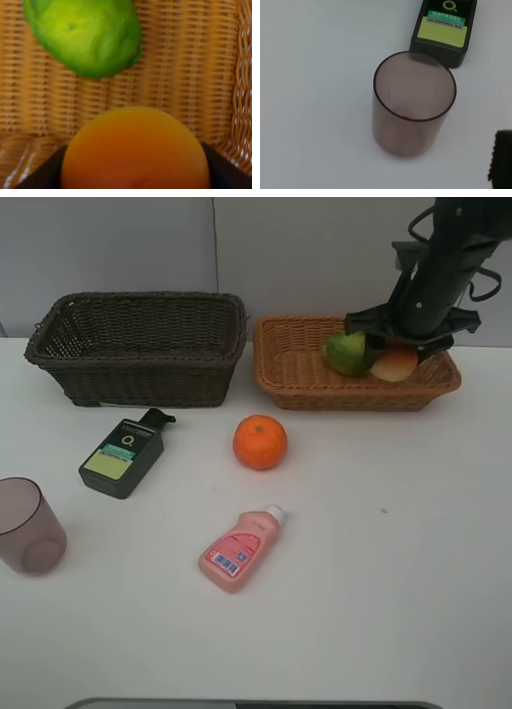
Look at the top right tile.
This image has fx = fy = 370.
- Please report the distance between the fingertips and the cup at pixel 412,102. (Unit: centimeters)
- 26.2 cm, roughly.
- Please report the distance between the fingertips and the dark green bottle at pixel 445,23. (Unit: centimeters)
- 33.2 cm, roughly.
